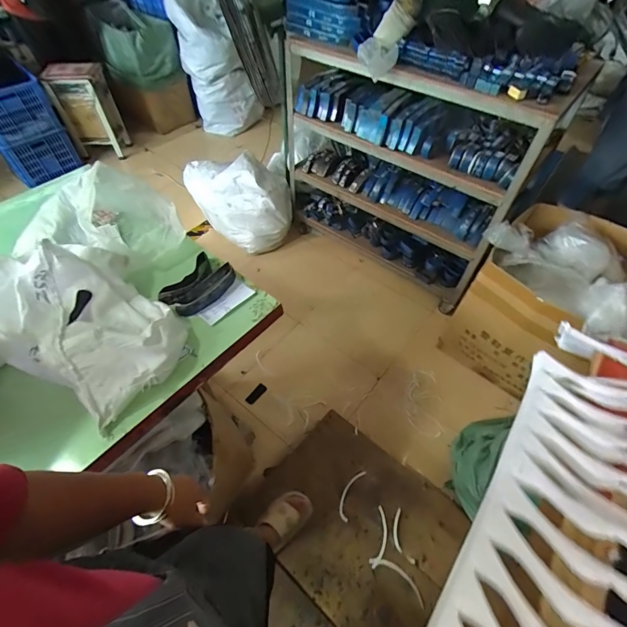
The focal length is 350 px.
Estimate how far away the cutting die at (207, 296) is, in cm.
97.8
